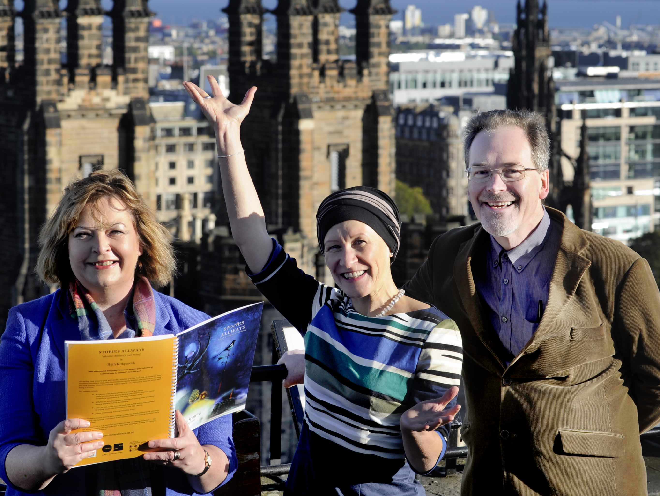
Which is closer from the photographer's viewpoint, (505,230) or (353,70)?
(505,230)

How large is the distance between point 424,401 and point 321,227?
2.06 ft

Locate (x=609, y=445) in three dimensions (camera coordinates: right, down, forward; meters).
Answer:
(0.86, 0.61, 4.36)

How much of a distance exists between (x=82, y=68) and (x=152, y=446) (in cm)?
2999

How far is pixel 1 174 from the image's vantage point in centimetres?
3468

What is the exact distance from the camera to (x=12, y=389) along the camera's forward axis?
161 inches

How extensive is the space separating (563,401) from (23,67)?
3014 centimetres

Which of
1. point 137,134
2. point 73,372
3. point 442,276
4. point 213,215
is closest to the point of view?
point 73,372

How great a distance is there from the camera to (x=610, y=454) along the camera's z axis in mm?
4375

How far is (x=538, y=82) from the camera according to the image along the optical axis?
58.8m

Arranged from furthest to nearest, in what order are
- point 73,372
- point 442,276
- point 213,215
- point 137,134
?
point 213,215
point 137,134
point 442,276
point 73,372

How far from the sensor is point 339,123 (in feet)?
112

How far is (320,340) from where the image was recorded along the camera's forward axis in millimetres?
4204

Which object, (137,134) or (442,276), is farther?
(137,134)

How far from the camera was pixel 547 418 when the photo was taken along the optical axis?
4.33 meters

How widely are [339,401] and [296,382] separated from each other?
599 millimetres

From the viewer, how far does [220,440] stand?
4356 millimetres

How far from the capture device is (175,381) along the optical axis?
403cm

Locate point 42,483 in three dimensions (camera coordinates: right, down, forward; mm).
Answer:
(-833, 682, 4047)

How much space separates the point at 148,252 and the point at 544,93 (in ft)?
181

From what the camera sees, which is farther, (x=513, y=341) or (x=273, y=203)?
(x=273, y=203)

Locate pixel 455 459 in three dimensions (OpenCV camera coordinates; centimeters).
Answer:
(55, 93, 620)

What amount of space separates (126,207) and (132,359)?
0.56 meters
